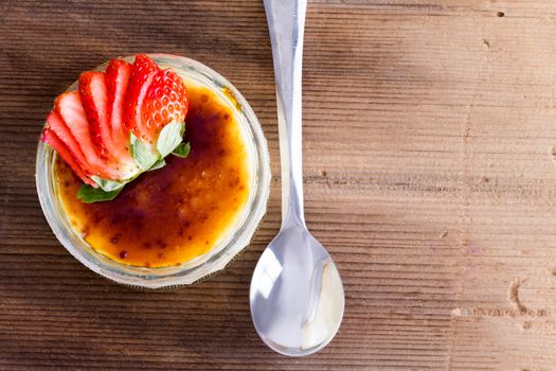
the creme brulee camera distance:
332 mm
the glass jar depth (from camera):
336 mm
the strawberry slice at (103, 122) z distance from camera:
314 mm
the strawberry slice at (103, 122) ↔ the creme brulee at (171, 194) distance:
36 mm
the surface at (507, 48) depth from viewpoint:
361 mm
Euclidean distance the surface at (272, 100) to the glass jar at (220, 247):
61 mm
